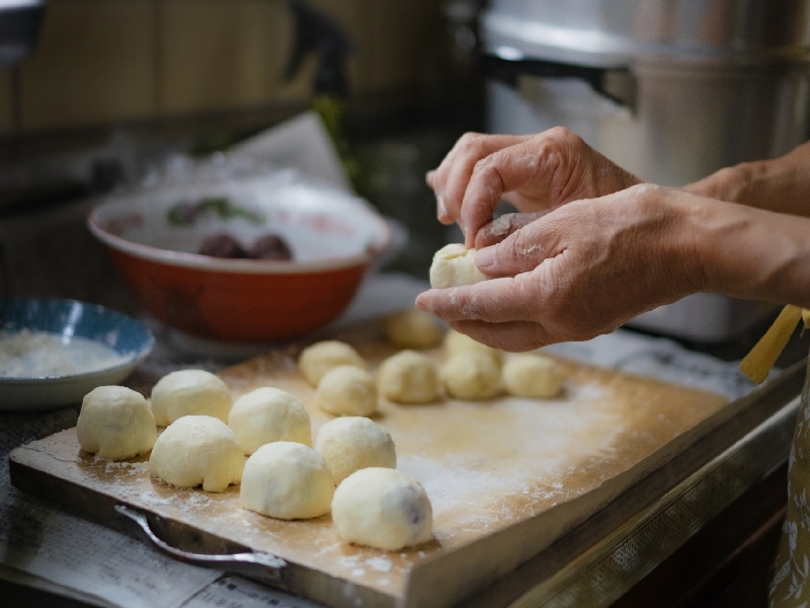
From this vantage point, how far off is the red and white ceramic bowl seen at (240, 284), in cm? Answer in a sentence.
From the lens, the red and white ceramic bowl seen at (240, 284) is about 99.6 centimetres away.

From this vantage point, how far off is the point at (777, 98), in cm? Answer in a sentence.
From the lens, the point at (777, 98) is about 102.7 centimetres away.

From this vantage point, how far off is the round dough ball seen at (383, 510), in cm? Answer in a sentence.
From the lens, the round dough ball seen at (383, 510) is about 76.1 centimetres away.

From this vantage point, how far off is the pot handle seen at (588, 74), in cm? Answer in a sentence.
From the lens, the pot handle seen at (588, 74) is about 101.1 centimetres away.

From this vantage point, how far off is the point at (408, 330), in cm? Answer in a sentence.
From the lens, the point at (408, 330) is about 107.6 centimetres away.

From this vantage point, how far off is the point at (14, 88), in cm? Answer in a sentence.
From the lens, the point at (14, 88) is about 115.1 centimetres away.

